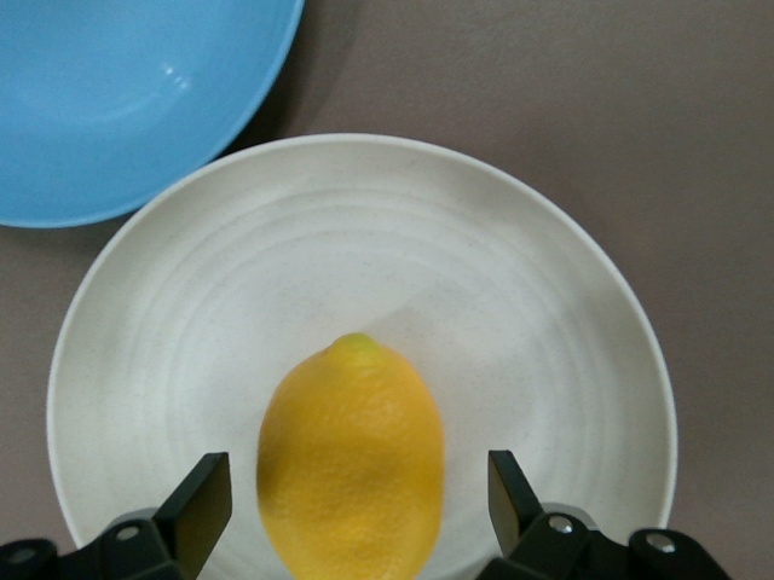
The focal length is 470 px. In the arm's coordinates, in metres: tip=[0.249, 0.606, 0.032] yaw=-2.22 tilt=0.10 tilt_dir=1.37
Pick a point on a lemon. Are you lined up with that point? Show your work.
Lemon: at (351, 464)
Spot straight below the gripper: (359, 462)
Offset right in the image ~ 0.001 m
Offset up in the image ~ 0.013 m
Image right, in the arm's axes = (cos(yaw), sin(yaw)) = (cos(-2.22), sin(-2.22)) = (-0.605, -0.797)
Image up, in the arm's axes = (-sin(yaw), cos(yaw)) = (0.797, -0.605)
Move = offset right * image right + offset up * image up = 0.001 * (-0.605, -0.797) + 0.013 * (0.797, -0.605) = (0.010, -0.009) m
Target = tip + move = (0.249, 0.606) + (0.010, -0.009) = (0.259, 0.597) m
Distance to move = sqrt(0.010**2 + (-0.009)**2) = 0.013 m
Lined up (within 0.02 m)? 0.013 < 0.02, so yes
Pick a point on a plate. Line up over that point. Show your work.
Plate: at (556, 328)
Spot straight below the gripper: (359, 462)
Offset right in the image ~ 0.070 m
Offset up in the image ~ 0.045 m
Image right, in the arm's axes = (cos(yaw), sin(yaw)) = (cos(-2.22), sin(-2.22)) = (-0.605, -0.797)
Image up, in the arm's axes = (-sin(yaw), cos(yaw)) = (0.797, -0.605)
Move = offset right * image right + offset up * image up = 0.070 * (-0.605, -0.797) + 0.045 * (0.797, -0.605) = (-0.006, -0.083) m
Target = tip + move = (0.249, 0.606) + (-0.006, -0.083) = (0.243, 0.523) m
Distance to move = sqrt((-0.006)**2 + (-0.083)**2) = 0.083 m
Lined up before moving (within 0.02 m)? 0.083 >= 0.02, so no
